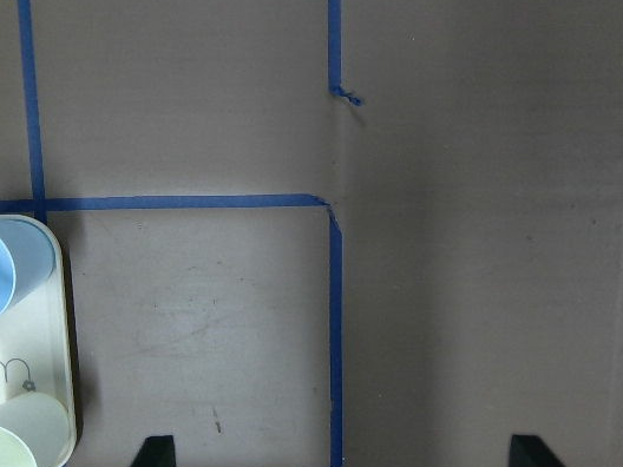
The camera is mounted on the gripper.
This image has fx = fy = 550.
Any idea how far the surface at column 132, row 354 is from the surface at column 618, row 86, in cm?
45.3 cm
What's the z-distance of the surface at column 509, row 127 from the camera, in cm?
44.4 cm
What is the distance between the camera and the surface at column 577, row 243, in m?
0.455 m
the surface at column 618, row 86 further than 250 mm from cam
yes
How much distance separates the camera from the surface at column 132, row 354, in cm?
45.7 cm
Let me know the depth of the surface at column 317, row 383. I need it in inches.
18.2 in
